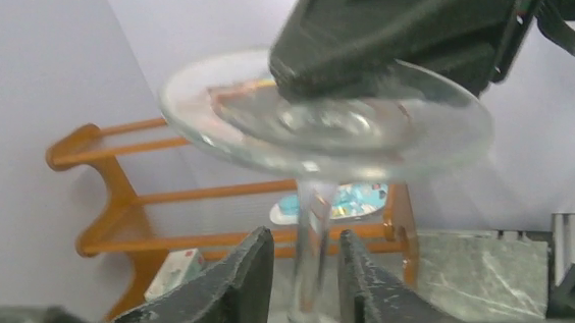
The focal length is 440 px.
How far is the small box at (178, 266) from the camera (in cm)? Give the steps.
Actual size: about 9.3 cm
Edge pixels: (151, 283), (200, 254)
Size in the image = sqrt((200 - 151)^2 + (283 - 254)^2) = 57 px
Distance = focal length * actual size / size in the image = 440 * 9.3 / 57 = 71.8 cm
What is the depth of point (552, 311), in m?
0.403
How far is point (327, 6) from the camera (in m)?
0.119
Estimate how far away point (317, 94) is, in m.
0.108
